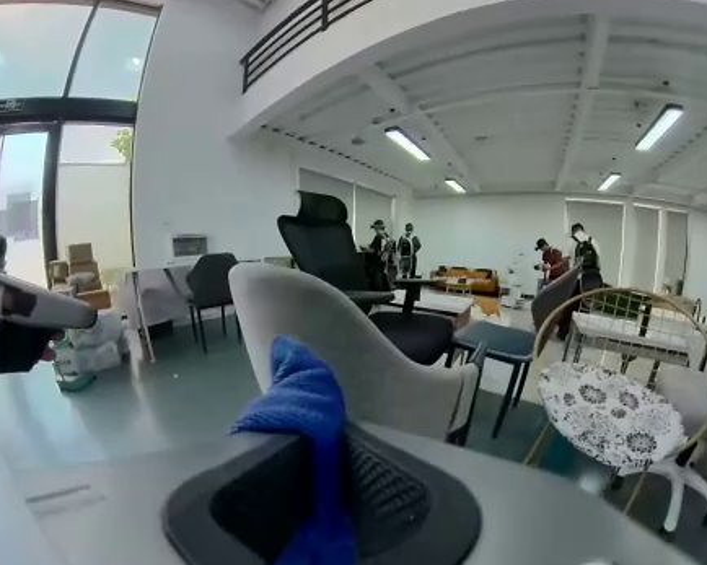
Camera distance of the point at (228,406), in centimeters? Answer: About 113 cm from the camera.
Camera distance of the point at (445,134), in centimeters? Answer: It's 334 cm away.
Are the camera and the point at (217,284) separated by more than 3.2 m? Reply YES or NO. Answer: NO.
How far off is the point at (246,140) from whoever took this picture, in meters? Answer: I'd say 2.97 m.
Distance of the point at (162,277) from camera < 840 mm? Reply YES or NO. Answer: NO.
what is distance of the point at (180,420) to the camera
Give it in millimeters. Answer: Somewhere near 940 mm.
